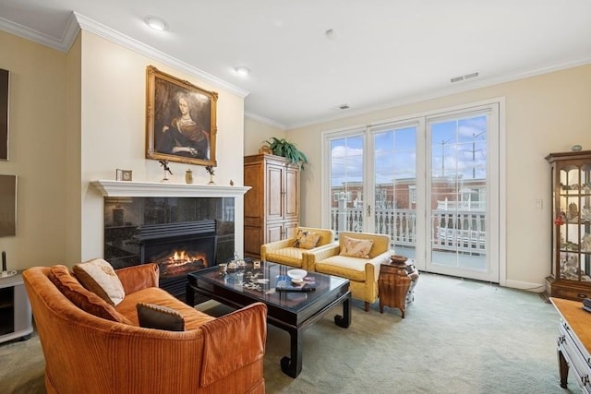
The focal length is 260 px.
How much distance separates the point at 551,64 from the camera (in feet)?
10.9

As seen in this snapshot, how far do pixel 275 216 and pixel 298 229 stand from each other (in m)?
0.69

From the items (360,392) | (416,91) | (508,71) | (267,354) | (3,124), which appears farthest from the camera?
(416,91)

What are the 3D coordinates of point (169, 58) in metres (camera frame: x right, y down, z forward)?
(-1.54, -1.70, 3.19)

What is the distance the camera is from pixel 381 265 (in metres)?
2.91

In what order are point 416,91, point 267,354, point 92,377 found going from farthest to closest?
point 416,91, point 267,354, point 92,377

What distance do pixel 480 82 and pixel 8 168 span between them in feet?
19.2

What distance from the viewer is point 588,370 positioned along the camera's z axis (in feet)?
4.19

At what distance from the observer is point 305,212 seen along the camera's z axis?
5836mm

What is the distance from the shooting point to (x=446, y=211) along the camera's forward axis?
420 centimetres

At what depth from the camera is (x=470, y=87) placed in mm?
3906

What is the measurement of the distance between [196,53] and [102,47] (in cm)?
92

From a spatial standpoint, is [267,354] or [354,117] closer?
[267,354]

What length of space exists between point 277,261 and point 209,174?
1578 mm

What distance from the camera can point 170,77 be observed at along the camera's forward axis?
322cm

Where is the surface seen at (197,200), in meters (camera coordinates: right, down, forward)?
(-1.32, 0.05, 3.49)

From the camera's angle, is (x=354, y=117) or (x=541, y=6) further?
(x=354, y=117)

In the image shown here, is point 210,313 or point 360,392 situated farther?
point 210,313

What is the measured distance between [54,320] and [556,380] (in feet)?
9.85

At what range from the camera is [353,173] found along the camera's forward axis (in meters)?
5.18

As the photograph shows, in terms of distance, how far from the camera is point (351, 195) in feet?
17.1

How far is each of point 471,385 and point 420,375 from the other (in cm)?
31

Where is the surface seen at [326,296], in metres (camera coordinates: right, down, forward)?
(0.25, 0.82, 2.14)
